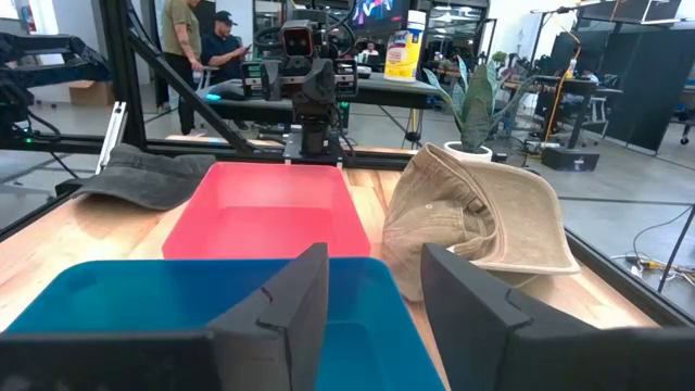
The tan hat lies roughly 14.4 inches from the fingertips.
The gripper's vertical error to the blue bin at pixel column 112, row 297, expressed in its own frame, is 4.9 inches down.
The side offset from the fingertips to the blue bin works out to 8.1 inches to the left.
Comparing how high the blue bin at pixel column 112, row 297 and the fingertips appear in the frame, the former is lower.
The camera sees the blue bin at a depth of 11.5 inches.
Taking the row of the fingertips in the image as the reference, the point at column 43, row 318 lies below it.
